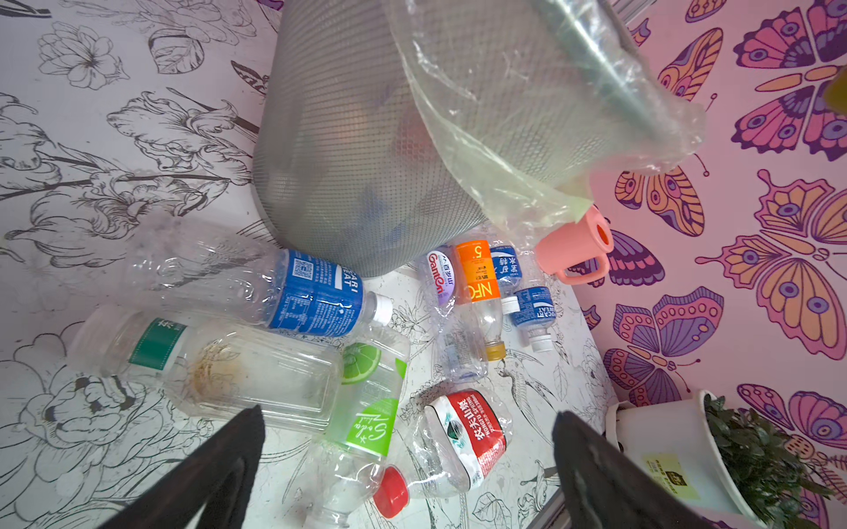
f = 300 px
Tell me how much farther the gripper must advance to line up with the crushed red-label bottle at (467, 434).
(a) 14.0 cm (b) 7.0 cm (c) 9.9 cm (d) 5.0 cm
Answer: a
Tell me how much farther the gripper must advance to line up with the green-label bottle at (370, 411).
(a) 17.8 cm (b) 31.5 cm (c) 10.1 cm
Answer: c
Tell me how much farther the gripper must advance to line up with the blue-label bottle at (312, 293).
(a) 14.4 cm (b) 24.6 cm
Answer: a
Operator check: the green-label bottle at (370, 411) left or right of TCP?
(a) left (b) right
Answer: a
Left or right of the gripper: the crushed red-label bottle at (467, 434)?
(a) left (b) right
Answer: b
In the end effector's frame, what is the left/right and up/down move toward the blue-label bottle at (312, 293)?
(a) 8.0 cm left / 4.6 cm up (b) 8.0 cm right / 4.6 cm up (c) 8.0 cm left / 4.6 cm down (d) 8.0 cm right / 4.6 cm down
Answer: c
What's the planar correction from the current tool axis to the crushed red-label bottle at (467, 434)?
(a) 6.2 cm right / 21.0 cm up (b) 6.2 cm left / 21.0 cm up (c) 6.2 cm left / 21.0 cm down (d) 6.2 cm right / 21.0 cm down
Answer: d
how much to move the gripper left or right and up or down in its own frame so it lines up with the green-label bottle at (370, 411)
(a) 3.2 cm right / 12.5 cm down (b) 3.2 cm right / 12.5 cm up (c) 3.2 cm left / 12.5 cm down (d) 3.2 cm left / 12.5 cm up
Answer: c
